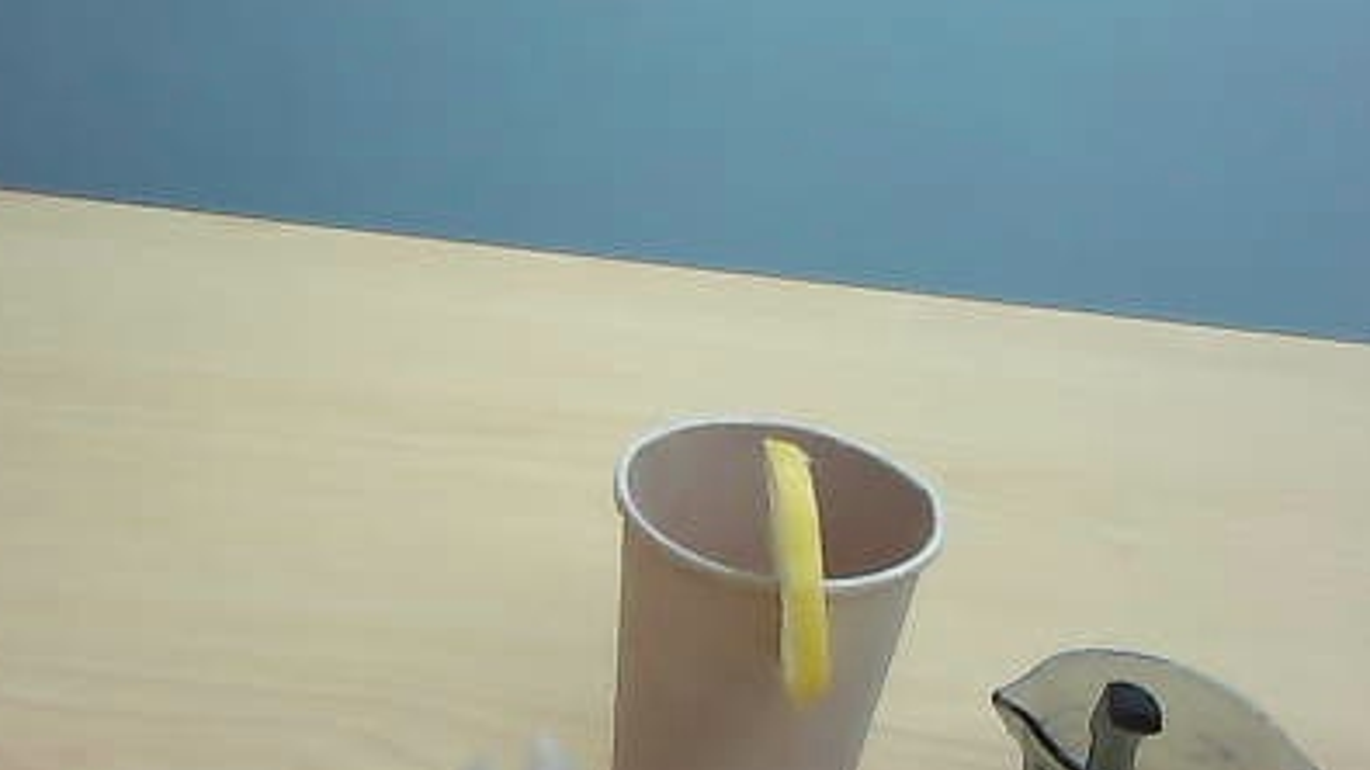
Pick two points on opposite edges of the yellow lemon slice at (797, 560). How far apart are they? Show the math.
True size ≈ 5.2 cm
Endpoints: (788, 440), (809, 703)
Size in the image = √((809 − 788)² + (703 − 440)²) = 264 px
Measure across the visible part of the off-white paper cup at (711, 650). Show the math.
True size ≈ 6.4 cm
Endpoints: (619, 616), (876, 711)
Size in the image = √((876 − 619)² + (711 − 616)²) = 274 px
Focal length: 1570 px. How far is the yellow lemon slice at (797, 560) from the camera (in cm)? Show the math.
Distance from the camera = focal length × true size / size in the image = 1570 × 5.2 / 264 = 30.9 cm
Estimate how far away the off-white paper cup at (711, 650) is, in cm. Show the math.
Distance from the camera = focal length × true size / size in the image = 1570 × 6.4 / 274 = 36.7 cm
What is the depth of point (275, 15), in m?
0.71
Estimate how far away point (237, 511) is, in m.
0.49
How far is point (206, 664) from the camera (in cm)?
41.9
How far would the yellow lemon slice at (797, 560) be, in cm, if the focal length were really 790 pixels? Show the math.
Distance from the camera = focal length × true size / size in the image = 790 × 5.2 / 264 = 15.6 cm
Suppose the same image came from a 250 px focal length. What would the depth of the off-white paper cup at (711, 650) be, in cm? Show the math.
Distance from the camera = focal length × true size / size in the image = 250 × 6.4 / 274 = 5.8 cm
